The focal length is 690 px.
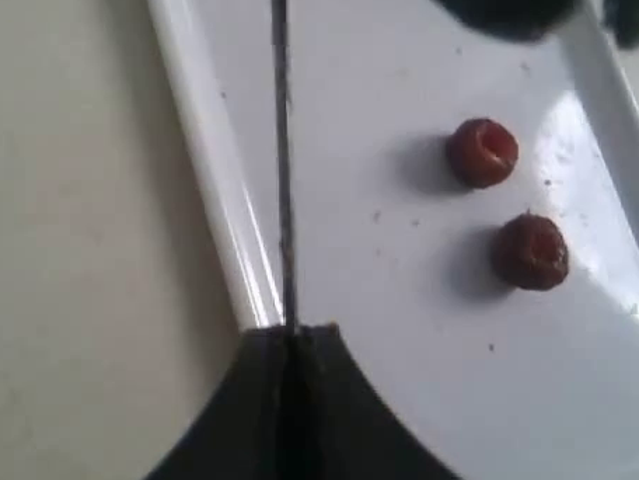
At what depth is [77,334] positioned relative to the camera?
0.215 m

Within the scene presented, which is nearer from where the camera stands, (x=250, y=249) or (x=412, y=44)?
(x=250, y=249)

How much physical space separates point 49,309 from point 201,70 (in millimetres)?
97

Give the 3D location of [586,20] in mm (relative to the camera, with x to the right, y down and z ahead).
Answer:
(118, -98, 310)

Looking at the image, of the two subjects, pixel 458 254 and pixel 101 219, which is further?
pixel 458 254

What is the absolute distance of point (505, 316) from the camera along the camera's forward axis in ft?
0.881

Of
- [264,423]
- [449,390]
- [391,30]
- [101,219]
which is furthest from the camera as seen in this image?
[391,30]

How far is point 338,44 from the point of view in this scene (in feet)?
0.874

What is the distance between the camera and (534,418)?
0.867 ft

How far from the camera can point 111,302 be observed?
22.0cm

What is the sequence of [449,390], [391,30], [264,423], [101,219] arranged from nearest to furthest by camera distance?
1. [264,423]
2. [101,219]
3. [449,390]
4. [391,30]

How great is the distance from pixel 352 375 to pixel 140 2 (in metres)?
0.191

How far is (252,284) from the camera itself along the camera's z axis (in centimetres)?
23.1

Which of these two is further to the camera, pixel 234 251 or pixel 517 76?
pixel 517 76

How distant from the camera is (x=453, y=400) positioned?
0.254 m

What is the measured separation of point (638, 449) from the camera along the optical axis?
0.278 metres

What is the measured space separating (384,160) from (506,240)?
54 mm

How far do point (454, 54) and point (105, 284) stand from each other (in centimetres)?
16.7

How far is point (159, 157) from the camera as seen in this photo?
23.5 cm

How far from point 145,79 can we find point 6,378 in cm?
10.8

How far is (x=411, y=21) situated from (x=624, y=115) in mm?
104

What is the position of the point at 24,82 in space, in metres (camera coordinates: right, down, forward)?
(-0.098, -0.052, 0.223)

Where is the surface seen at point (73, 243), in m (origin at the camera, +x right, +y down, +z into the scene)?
(-0.079, 0.001, 0.220)
